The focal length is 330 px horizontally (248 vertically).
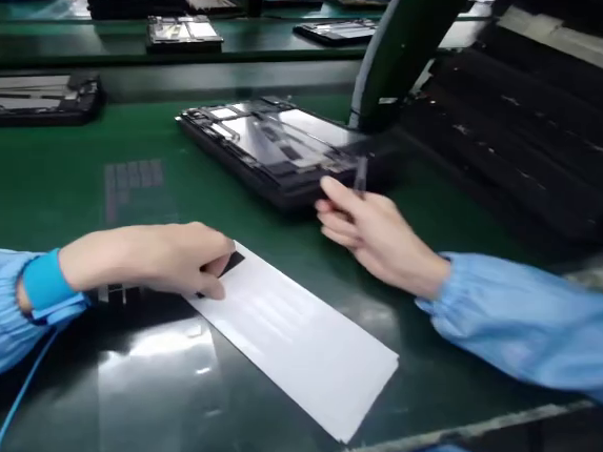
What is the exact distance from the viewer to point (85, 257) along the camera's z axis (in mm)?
166

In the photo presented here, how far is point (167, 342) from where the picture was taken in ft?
0.790

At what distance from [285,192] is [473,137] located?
0.711 ft

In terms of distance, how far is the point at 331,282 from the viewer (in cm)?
32.3

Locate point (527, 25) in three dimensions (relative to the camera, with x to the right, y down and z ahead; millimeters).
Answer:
(191, -224, 278)

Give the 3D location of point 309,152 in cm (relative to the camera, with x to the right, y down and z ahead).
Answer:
(0.9, -9.7, 32.3)

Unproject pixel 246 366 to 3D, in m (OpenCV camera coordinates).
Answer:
(-0.039, 0.118, 0.244)

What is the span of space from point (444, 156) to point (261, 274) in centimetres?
27.5

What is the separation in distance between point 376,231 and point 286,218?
0.295ft

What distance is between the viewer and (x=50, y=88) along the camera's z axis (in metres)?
0.381

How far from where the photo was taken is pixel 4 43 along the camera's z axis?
802 mm

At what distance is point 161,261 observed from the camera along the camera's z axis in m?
0.183

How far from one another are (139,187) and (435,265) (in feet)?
0.913

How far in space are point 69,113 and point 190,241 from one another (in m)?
0.345

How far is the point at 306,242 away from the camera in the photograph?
0.332 meters

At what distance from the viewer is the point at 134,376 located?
0.225 m

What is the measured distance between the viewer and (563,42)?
26.5 cm
